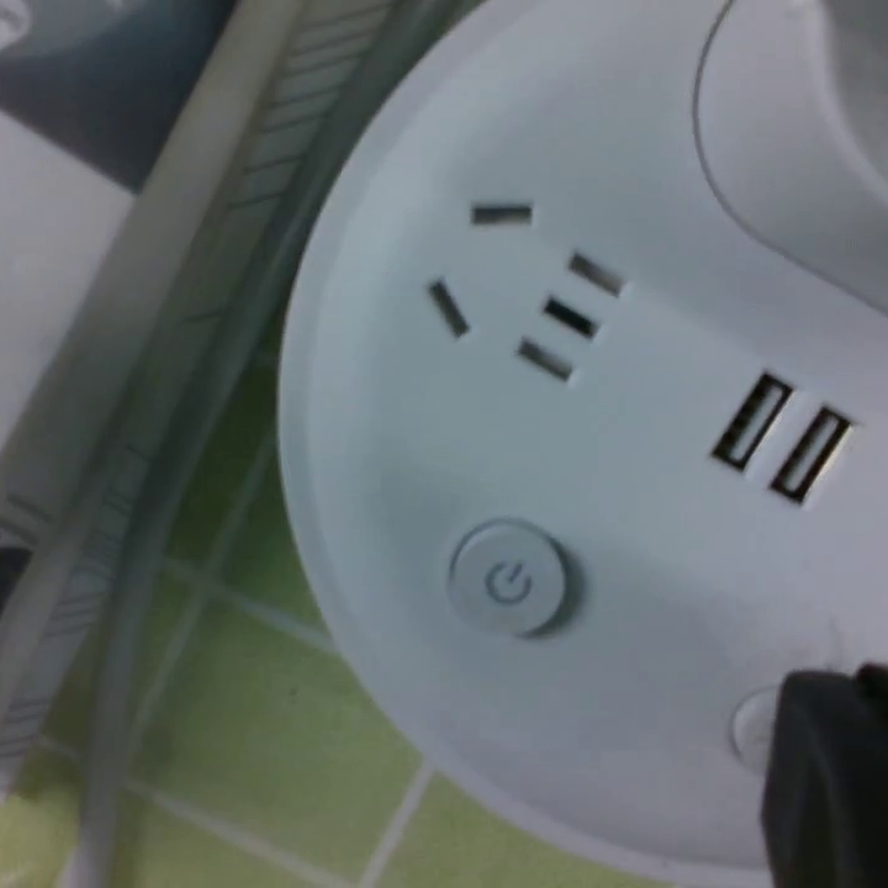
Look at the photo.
Width-wise, the blue-lit power button comes in at 1.6 cm.
The photo places the blue-lit power button at a depth of 14.9 cm.
